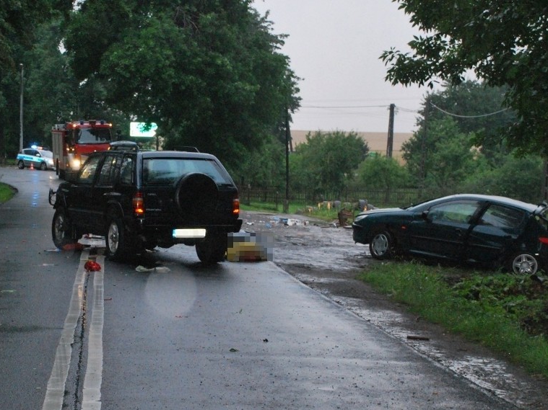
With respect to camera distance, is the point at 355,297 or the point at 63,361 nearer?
the point at 63,361

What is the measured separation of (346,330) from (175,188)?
528 centimetres

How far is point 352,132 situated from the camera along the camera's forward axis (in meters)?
68.3

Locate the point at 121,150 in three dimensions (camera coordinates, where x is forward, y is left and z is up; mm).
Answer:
(14831, 2687, 955)

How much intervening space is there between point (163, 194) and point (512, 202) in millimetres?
6550

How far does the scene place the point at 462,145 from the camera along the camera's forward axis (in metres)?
71.9

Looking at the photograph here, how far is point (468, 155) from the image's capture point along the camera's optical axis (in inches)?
2843

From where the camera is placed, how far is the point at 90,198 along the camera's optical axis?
604 inches

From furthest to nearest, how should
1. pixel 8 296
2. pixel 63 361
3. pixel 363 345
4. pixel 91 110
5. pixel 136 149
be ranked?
pixel 91 110 > pixel 136 149 > pixel 8 296 > pixel 363 345 > pixel 63 361

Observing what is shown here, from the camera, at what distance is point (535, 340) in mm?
8990

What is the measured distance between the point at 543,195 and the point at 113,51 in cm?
2118

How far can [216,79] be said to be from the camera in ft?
142

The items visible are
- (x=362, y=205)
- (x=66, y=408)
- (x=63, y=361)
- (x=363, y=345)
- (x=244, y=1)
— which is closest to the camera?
(x=66, y=408)

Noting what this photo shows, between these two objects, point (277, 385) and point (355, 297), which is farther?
point (355, 297)

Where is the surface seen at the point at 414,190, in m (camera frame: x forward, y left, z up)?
(62.30, -10.41, 1.07)

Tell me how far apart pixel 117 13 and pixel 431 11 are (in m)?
22.1

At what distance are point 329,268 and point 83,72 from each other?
33.0 metres

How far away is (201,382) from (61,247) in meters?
10.1

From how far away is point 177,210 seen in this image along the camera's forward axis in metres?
13.7

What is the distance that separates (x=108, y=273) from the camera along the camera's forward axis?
1293 cm

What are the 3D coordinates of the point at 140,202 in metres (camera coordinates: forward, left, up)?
(13.60, 2.16, 0.05)

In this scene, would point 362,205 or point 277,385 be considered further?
point 362,205

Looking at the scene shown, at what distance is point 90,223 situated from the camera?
15.3 m
